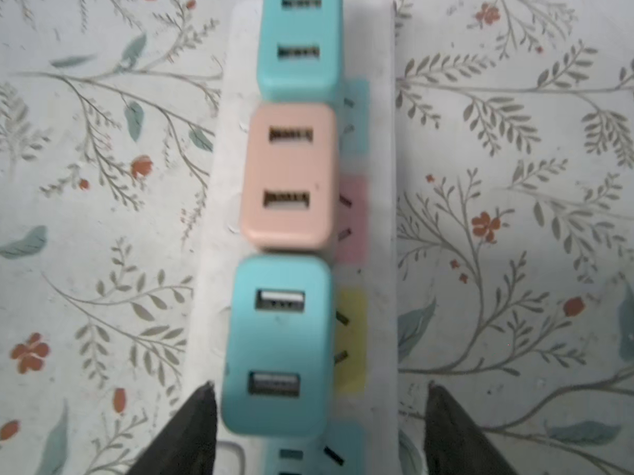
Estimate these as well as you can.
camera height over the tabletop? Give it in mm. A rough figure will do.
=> It's 165 mm up.
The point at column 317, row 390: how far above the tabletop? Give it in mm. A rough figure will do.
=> It's 75 mm up.
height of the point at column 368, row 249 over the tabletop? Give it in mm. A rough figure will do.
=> It's 30 mm up.
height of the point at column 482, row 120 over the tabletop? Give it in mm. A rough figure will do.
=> Its height is 0 mm.
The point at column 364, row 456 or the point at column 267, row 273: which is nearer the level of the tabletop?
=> The point at column 364, row 456 is lower.
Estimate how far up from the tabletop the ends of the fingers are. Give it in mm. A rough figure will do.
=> The drop is 60 mm.
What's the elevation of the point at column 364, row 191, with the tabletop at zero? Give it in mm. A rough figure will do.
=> Its height is 30 mm.
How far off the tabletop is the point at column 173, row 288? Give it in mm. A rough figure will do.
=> Its height is 0 mm.
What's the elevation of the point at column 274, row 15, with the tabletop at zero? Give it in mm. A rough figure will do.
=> Its height is 76 mm.
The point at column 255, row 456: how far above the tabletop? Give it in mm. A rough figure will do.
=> Its height is 30 mm.
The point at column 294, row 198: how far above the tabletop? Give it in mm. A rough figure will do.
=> It's 73 mm up.
